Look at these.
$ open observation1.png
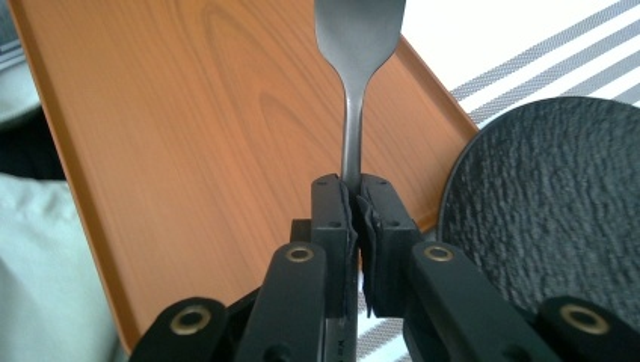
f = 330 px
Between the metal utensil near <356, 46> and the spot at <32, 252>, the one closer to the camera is the metal utensil near <356, 46>.
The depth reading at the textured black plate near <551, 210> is 8.3in.
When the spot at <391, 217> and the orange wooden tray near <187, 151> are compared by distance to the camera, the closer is the spot at <391, 217>.
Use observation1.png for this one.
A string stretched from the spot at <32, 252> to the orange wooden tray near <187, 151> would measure 5.2in.
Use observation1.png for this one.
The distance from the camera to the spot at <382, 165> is 9.3in.
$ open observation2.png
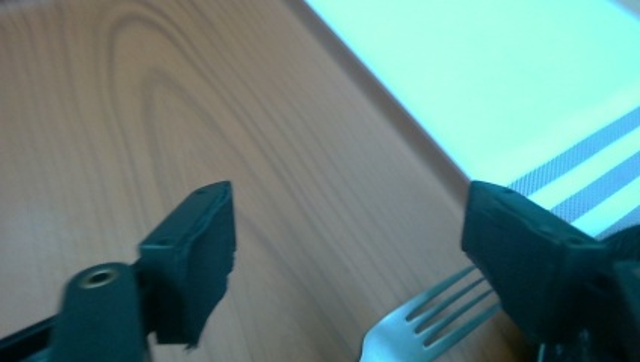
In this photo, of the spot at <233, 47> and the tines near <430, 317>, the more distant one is the spot at <233, 47>.
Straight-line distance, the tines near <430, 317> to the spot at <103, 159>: 7.4in.
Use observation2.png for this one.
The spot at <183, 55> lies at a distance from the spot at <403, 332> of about 8.5in.
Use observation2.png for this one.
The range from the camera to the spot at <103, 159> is 7.1in.
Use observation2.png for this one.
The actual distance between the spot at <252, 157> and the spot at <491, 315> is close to 5.6in.
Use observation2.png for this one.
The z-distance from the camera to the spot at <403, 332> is 5.6in.
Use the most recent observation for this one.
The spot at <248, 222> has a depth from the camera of 6.5in.
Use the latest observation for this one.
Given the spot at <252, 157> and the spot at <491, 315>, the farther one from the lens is the spot at <252, 157>.
